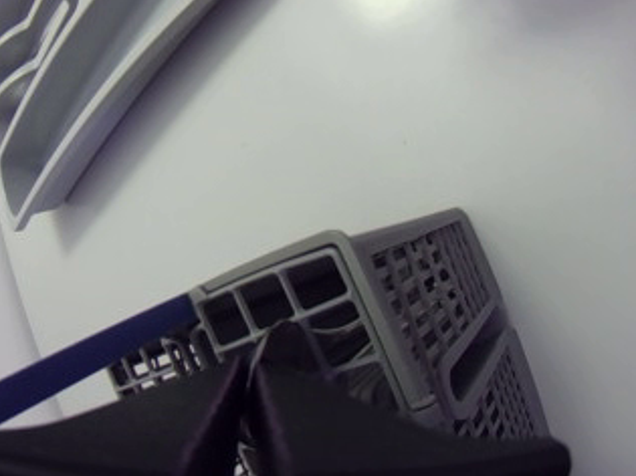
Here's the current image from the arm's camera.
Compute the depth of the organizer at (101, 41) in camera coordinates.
12.9in.
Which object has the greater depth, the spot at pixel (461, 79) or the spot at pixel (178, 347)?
The spot at pixel (461, 79).
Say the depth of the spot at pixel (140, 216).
13.9in.
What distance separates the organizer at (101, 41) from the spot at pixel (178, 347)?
12.1in.
